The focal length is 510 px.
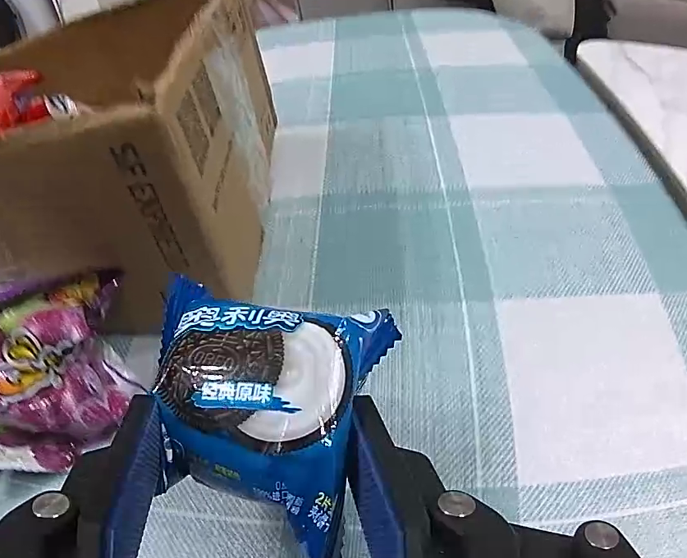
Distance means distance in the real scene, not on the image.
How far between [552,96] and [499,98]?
3.9cm

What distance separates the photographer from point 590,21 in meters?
0.844

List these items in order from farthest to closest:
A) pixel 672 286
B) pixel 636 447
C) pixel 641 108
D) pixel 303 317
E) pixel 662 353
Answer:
pixel 641 108 → pixel 672 286 → pixel 662 353 → pixel 636 447 → pixel 303 317

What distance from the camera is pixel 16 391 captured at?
14.5cm

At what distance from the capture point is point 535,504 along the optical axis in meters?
0.137

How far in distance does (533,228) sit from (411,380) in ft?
0.317

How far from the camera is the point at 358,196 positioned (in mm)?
249

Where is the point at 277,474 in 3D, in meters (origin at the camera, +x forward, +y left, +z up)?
(0.101, 0.013, -0.042)

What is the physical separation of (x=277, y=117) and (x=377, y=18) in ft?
0.669

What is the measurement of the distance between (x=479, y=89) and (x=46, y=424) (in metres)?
0.313

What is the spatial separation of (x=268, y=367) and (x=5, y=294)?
114 mm

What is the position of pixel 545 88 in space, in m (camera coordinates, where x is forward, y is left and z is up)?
(0.309, -0.143, 0.128)

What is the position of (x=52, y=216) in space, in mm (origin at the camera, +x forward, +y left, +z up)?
(149, 97, 22)

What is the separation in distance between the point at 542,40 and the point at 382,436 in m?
0.394

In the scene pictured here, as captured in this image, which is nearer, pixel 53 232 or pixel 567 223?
pixel 53 232

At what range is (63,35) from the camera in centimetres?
24.4

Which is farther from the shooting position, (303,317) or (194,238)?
(194,238)

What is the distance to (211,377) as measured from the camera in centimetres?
10.7

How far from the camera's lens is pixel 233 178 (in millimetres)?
189

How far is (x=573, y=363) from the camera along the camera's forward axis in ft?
0.557

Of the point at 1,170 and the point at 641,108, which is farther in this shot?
the point at 641,108

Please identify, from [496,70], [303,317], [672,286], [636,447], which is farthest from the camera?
[496,70]

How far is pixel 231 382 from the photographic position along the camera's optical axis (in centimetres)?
10.6
